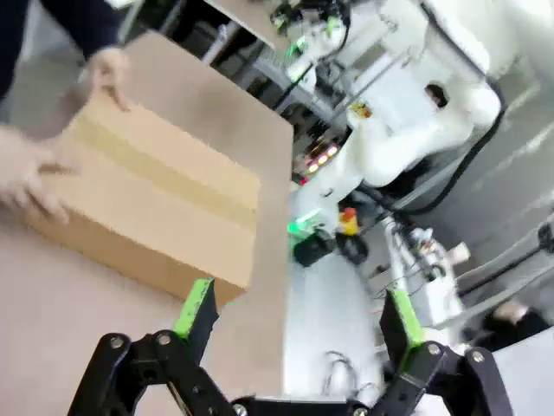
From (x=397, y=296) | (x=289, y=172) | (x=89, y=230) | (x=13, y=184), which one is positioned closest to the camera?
(x=397, y=296)

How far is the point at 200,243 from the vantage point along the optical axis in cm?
45.2

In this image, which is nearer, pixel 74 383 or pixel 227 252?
pixel 74 383

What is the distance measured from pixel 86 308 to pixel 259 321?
0.309 metres

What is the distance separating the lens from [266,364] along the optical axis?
0.510 m

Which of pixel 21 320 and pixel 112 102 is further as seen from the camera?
pixel 112 102

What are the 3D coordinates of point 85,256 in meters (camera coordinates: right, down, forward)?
(-0.313, 0.051, 0.425)

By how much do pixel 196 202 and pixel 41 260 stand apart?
0.272 meters

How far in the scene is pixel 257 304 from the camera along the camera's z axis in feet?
1.936

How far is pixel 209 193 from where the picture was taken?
51.7cm

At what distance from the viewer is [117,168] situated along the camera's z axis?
0.414m

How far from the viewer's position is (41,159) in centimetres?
30.7

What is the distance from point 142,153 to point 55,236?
191 mm

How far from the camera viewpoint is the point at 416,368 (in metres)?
0.080

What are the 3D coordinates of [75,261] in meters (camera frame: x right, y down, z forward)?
(-0.323, 0.058, 0.411)

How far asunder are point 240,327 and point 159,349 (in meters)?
0.473

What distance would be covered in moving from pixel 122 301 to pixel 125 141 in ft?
0.820

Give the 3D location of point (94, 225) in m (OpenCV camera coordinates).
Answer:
(-0.251, 0.002, 0.365)

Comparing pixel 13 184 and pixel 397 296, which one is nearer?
pixel 397 296

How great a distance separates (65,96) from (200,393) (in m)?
0.741

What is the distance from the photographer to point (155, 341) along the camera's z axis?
0.296ft

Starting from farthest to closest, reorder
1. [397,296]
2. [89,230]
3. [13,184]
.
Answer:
1. [89,230]
2. [13,184]
3. [397,296]

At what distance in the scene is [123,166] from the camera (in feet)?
1.386
